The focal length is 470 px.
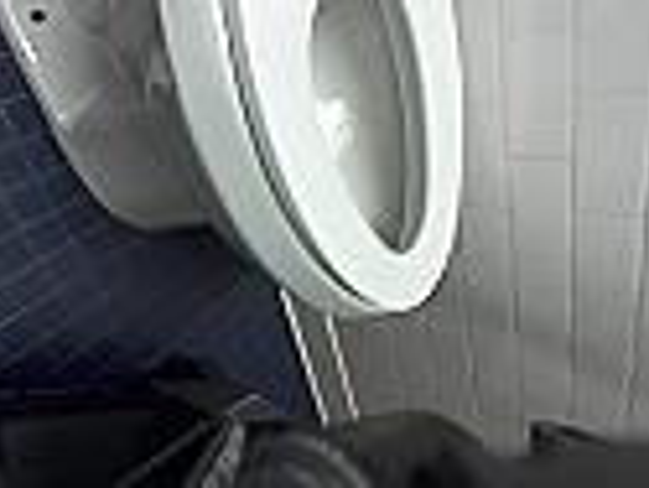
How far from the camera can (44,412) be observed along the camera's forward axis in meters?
0.450

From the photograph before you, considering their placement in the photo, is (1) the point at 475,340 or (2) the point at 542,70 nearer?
(2) the point at 542,70

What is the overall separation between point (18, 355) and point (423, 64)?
64.2 cm

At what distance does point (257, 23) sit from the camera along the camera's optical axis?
0.336m

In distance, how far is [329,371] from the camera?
1.141 m

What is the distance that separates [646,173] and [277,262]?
44.9cm

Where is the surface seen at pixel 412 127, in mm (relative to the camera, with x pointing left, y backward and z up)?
(-98, -536, 131)

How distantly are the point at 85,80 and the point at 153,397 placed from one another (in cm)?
44.6

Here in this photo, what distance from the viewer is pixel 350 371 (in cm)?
109.2

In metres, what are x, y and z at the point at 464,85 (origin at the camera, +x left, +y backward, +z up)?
(-0.184, -0.637, 0.209)

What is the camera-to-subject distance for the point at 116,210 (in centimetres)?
70.0

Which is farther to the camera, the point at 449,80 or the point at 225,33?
the point at 449,80

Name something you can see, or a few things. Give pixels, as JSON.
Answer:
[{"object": "seat ring", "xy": [262, 168]}, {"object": "open bowl", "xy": [371, 122]}]

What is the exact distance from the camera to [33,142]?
0.615 metres

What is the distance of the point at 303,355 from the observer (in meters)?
1.162

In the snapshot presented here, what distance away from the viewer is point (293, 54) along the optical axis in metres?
0.363

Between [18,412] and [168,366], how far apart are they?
39.8cm

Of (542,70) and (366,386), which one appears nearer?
(542,70)
